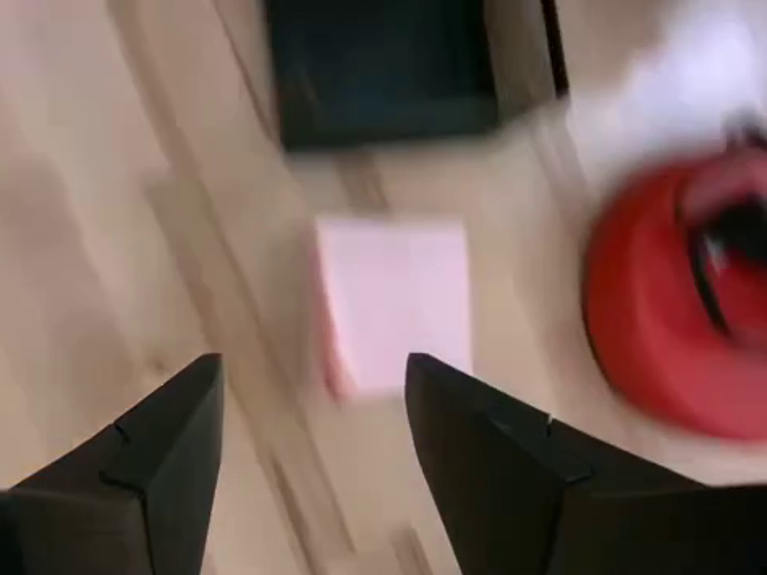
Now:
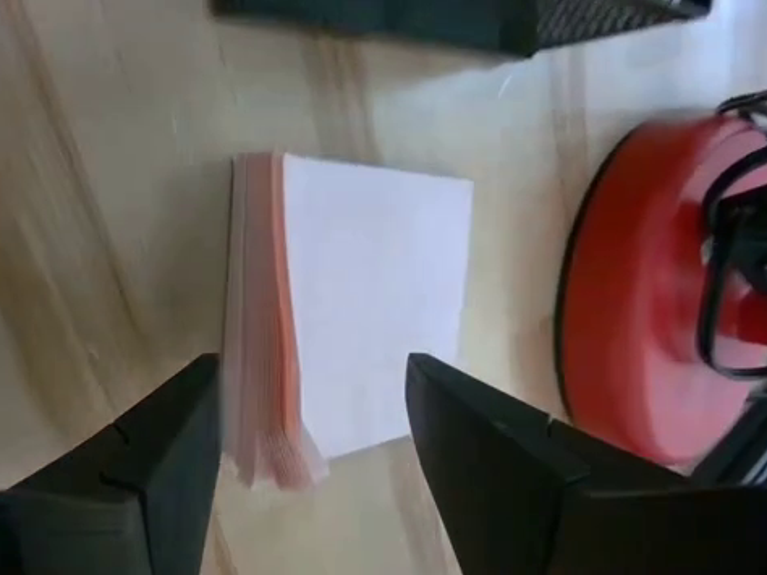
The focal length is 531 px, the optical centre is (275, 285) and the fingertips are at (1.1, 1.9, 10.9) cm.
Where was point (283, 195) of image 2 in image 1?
[323, 254]
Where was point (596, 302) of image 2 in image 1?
[610, 302]
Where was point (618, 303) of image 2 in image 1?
[627, 301]
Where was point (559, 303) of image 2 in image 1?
[583, 306]
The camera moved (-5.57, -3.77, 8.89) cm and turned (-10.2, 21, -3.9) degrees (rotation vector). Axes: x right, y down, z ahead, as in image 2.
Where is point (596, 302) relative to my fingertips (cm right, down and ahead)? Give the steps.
Same point in image 1: (610, 302)
Lens distortion: small
With the camera's turn undone = (610, 302) rotated by (10.2, -21, 3.9) degrees = (383, 224)
Shift in x = 383 − 596 = -213 px
Pixels from centre = 383 − 275 = 108 px
Depth = (focal length × move right − pixels from centre × move ahead) ÷ shift = (531 × (-5.57) − 108 × 8.89) ÷ (-213) = (-2957.67 − 960.12) ÷ (-213) = -3917.79 ÷ (-213) = 18.4 cm
Right of the camera = (x − centre x) × depth ÷ focal length = (596 − 275) × 18.4 ÷ 531 = 11.1 cm
Down from the camera = (y − centre y) × depth ÷ focal length = (302 − 285) × 18.4 ÷ 531 = 0.6 cm
Offset = (right, down, depth) − fingertips = (11.1, 0.6, 18.4) − (1.1, 1.9, 10.9) = (10.0, -1.3, 7.5) cm
Would the fingertips close on that exact spot? no
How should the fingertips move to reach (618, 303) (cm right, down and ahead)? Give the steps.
Same point in image 1: (627, 301)
Lens distortion: small
With the camera's turn undone = (627, 301) rotated by (10.2, -21, 3.9) degrees = (396, 224)
Shift in x = 396 − 618 = -222 px
Pixels from centre = 396 − 275 = 121 px
Depth = (focal length × move right − pixels from centre × move ahead) ÷ shift = (531 × (-5.57) − 121 × 8.89) ÷ (-222) = (-2957.67 − 1075.69) ÷ (-222) = -4033.36 ÷ (-222) = 18.2 cm
Right of the camera = (x − centre x) × depth ÷ focal length = (618 − 275) × 18.2 ÷ 531 = 11.8 cm
Down from the camera = (y − centre y) × depth ÷ focal length = (303 − 285) × 18.2 ÷ 531 = 0.6 cm
Offset = (right, down, depth) − fingertips = (11.8, 0.6, 18.2) − (1.1, 1.9, 10.9) = (10.7, -1.3, 7.3) cm
Would the fingertips close on that exact spot? no
